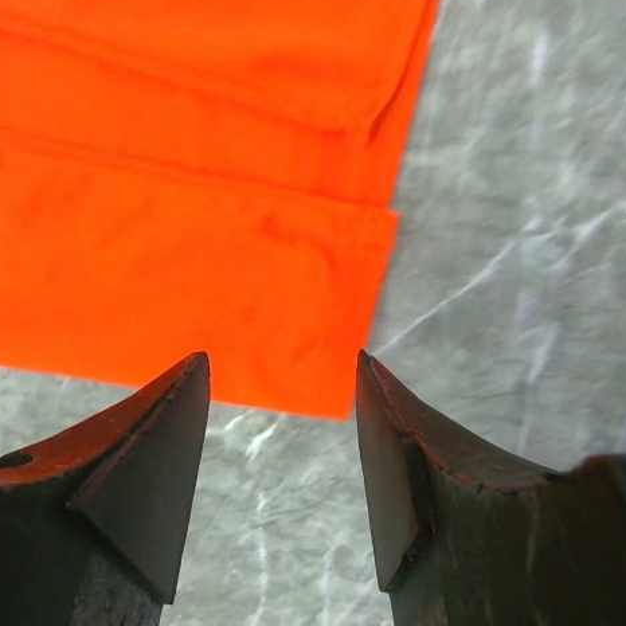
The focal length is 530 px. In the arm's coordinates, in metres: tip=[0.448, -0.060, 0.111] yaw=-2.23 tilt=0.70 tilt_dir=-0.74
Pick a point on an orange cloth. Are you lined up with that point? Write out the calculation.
Orange cloth: pixel (120, 176)
Going straight down, the gripper lands at: (277, 306)
Offset right in the picture ≈ -0.065 m
Offset up in the picture ≈ 0.057 m
Picture right, in the arm's axes = (cos(yaw), sin(yaw)) = (cos(-2.23), sin(-2.23)) = (-0.612, -0.790)
Picture up, in the arm's axes = (-sin(yaw), cos(yaw)) = (0.790, -0.612)
Move = offset right * picture right + offset up * picture up = -0.065 * (-0.612, -0.790) + 0.057 * (0.790, -0.612) = (0.085, 0.016) m
New position = tip + move = (0.448, -0.060) + (0.085, 0.016) = (0.533, -0.044) m
Length of the move = sqrt(0.085^2 + 0.016^2) = 0.086 m
Lined up (within 0.02 m)? 0.086 >= 0.02, so no
